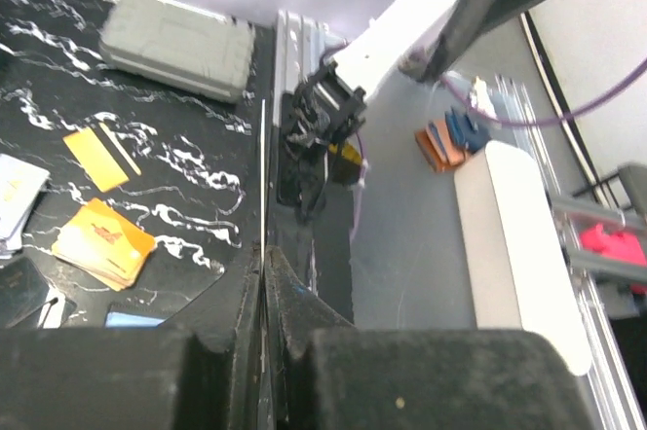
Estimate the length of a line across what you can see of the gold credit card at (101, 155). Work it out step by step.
Physical span ~ 5.4 cm
Opposite edges: (84, 168), (120, 143)
Apparent span = sqrt((120 - 84)**2 + (168 - 143)**2) = 44 px
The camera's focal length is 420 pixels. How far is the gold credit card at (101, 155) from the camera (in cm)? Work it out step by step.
Distance = focal length * physical span / apparent span = 420 * 5.4 / 44 = 51.5 cm
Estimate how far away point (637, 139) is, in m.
2.114
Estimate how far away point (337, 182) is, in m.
0.619
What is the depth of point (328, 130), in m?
0.508
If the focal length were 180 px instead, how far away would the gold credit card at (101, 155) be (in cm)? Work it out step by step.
Distance = focal length * physical span / apparent span = 180 * 5.4 / 44 = 22.1 cm
